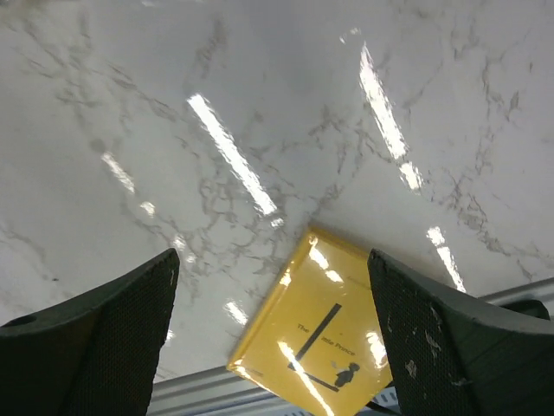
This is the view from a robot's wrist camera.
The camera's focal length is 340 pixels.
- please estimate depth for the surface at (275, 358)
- approx. 0.357 m
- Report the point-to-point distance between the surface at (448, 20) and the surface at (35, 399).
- approx. 0.258 m
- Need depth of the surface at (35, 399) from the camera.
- approx. 0.063 m
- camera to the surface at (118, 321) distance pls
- approx. 0.092 m
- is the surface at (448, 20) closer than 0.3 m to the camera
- yes
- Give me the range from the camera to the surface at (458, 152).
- approx. 0.247 m
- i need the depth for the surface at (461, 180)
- approx. 0.258 m
